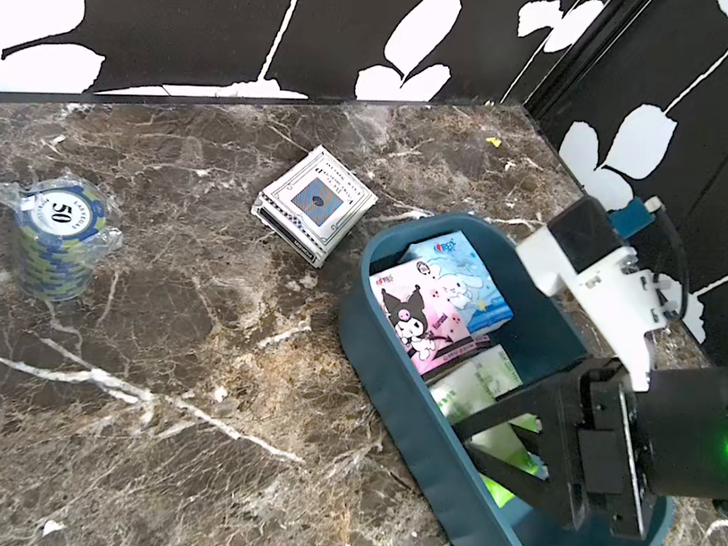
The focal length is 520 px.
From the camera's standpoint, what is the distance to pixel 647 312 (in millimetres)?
269

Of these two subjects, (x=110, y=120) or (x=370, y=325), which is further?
(x=110, y=120)

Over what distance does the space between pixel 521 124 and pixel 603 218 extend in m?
0.477

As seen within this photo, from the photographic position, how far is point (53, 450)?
0.249 metres

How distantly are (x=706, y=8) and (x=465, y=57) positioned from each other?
0.951ft

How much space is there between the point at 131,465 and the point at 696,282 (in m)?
0.709

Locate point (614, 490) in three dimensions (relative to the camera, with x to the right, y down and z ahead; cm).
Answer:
(11.4, 9.3, 23.1)

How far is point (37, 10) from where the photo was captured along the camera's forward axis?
0.347 metres

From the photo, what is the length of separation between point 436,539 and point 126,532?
0.591 ft

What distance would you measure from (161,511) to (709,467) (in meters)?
0.260

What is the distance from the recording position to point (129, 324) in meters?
0.301

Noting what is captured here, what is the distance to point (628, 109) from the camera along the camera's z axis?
28.01 inches

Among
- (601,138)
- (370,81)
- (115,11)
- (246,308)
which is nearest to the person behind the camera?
(246,308)

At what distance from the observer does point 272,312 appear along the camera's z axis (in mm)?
353

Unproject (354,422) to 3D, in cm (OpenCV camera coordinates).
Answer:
(-0.6, 9.2, 33.7)

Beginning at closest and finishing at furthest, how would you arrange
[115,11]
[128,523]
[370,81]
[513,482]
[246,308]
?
[128,523] < [513,482] < [246,308] < [115,11] < [370,81]

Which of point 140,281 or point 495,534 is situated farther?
point 140,281

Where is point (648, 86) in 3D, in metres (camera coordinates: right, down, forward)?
(0.373, -0.228, 0.686)

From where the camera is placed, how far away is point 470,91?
69.1cm

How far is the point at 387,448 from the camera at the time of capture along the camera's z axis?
1.108 feet

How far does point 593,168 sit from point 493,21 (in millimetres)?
279

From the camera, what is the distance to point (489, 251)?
1.370 feet

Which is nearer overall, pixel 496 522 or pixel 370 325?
pixel 496 522
